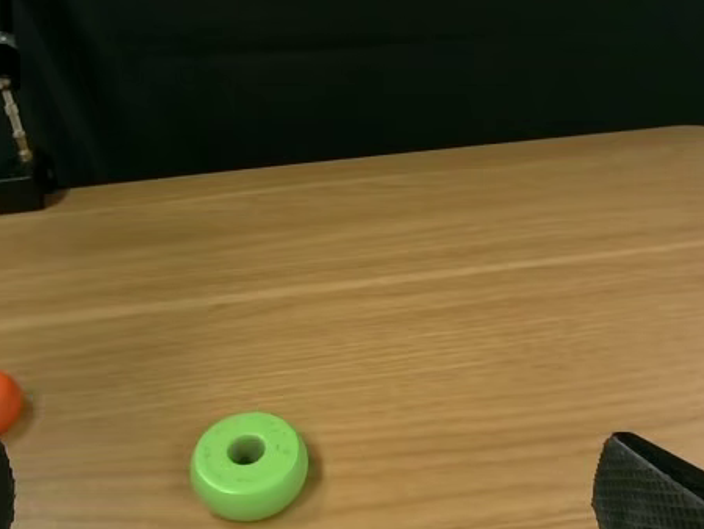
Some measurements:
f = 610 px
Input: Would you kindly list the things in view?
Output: Green ring, orange object, wooden table, black backdrop, gripper fingers, black device at left edge
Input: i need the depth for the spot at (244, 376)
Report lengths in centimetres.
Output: 34.6 cm
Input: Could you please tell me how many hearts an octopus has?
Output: An octopus has three hearts.
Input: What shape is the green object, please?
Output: A thick ring, like a donut
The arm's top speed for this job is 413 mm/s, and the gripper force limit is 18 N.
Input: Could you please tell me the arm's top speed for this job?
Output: The arm's top speed for this job is 413 mm/s.
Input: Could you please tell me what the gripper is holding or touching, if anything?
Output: Nothing
